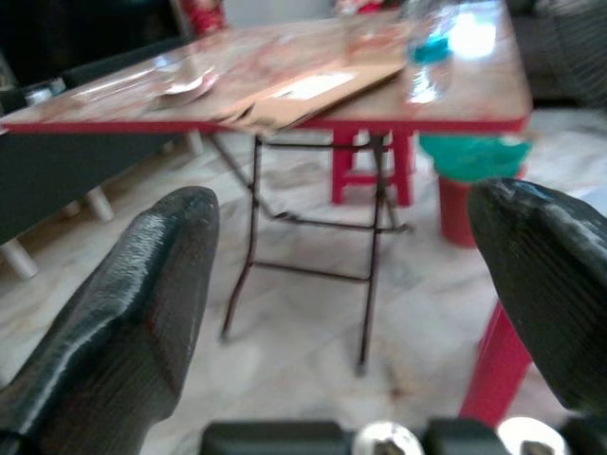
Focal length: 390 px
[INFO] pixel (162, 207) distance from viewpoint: 3.1 inches.
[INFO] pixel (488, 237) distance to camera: 3.5 inches.
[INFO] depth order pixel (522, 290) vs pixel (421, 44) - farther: Pixel (421, 44).
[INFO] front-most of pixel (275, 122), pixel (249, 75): Pixel (275, 122).
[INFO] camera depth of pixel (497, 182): 3.5 inches.
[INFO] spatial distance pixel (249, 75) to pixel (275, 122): 9.8 inches.
